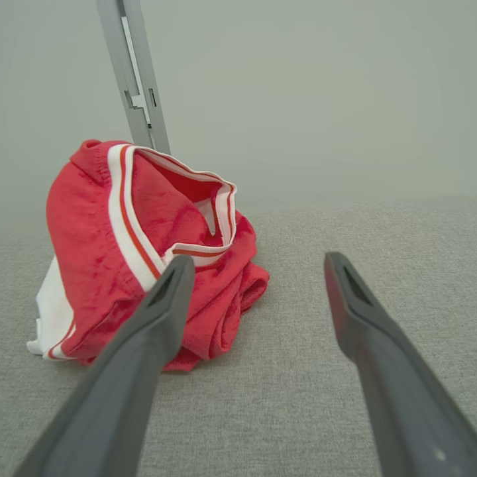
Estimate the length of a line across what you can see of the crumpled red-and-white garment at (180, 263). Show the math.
Real span ≈ 15.1 cm
Edge pixels: (53, 245), (269, 276)
Apparent span = √((269 - 53)² + (276 - 245)²) = 218 px
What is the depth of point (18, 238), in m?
0.42
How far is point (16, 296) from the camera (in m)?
0.31
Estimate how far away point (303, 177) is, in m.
0.76
